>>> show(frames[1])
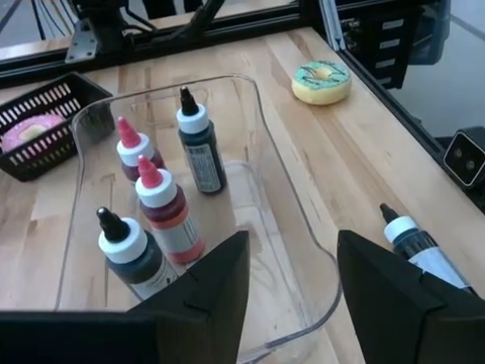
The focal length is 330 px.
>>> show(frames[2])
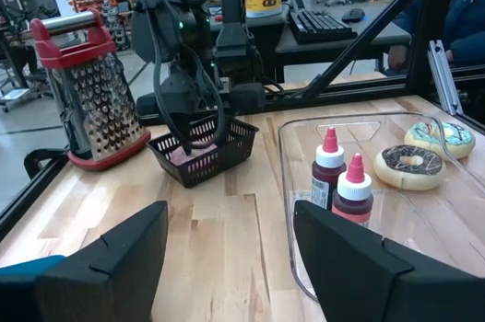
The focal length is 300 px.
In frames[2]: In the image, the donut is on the right.
